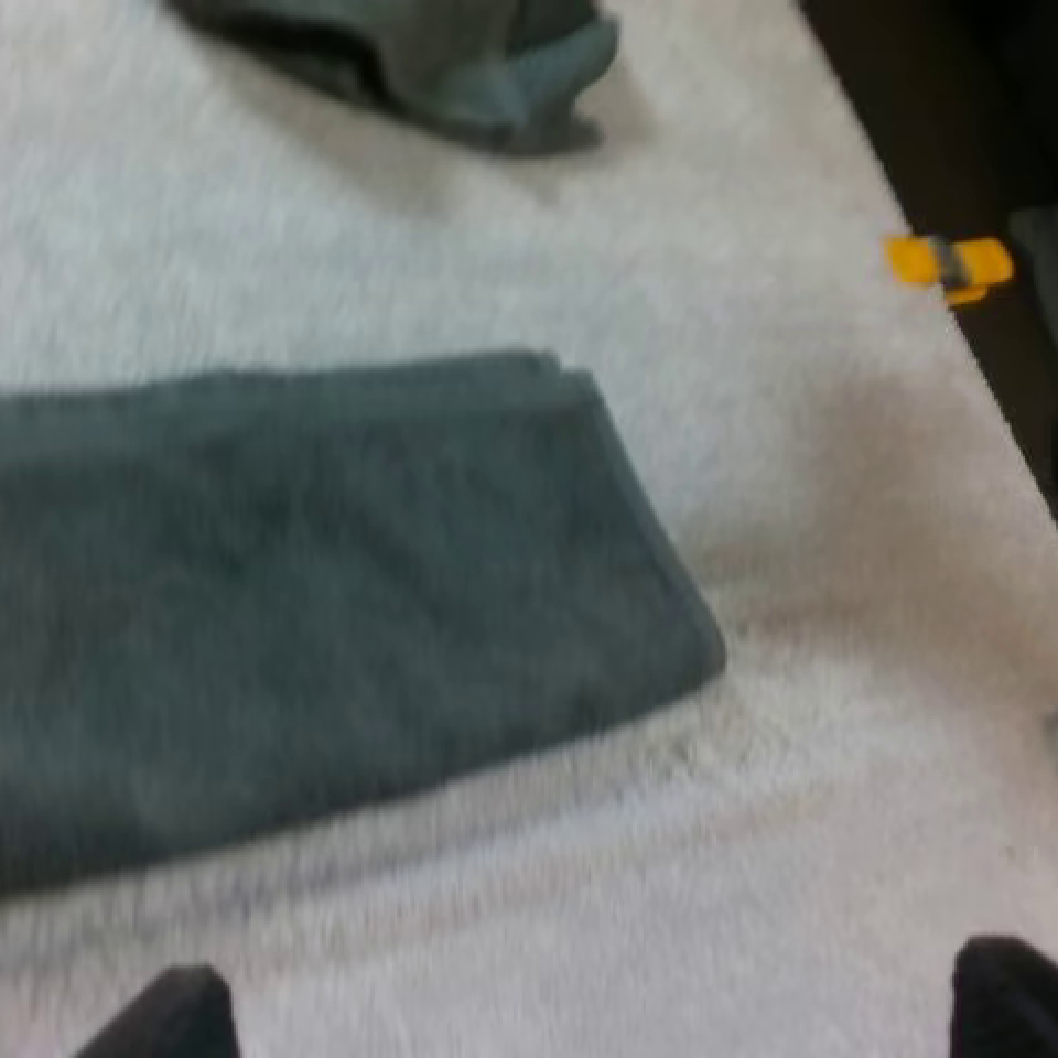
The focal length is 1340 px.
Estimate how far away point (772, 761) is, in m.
0.409
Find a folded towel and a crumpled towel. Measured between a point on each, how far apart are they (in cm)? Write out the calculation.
Folded towel: at (219, 620), depth ≈ 31.3 cm
Crumpled towel: at (415, 56), depth ≈ 39.3 cm
Offset in the image plane ≈ 16.5 cm
Depth offset = 39.3 - 31.3 = 8.0 cm
Distance = sqrt(offset in the image plane^2 + depth offset^2) = sqrt(16.5^2 + 8.0^2) = 18.3 cm
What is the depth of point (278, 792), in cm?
30.8
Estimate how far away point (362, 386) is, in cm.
36.3
